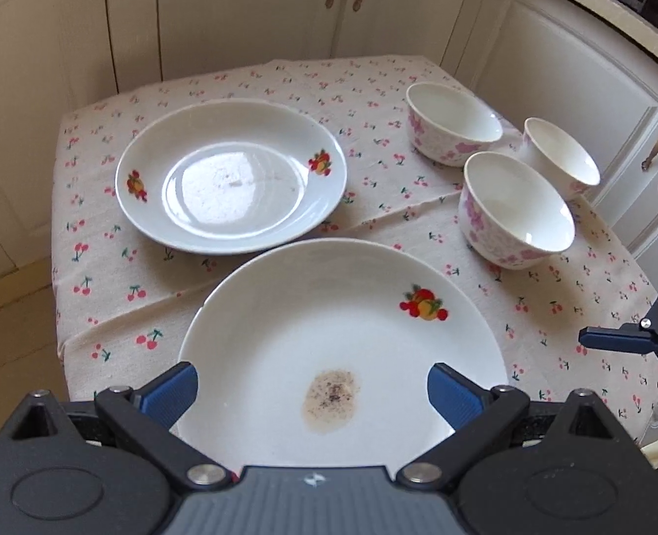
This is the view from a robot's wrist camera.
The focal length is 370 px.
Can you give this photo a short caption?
Dishes on a cherry-print tablecloth
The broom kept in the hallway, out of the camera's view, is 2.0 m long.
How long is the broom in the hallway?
2.0 m
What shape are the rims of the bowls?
The bowls have round rims.
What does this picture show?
A gripper with blue pads reaches toward a white plate with a brownish stain, beside another plate and three pink-patterned bowls on a table covered with a cherry-print cloth.
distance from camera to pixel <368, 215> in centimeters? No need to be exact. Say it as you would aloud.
thirty centimetres
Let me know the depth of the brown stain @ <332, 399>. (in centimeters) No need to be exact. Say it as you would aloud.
twenty-one centimetres
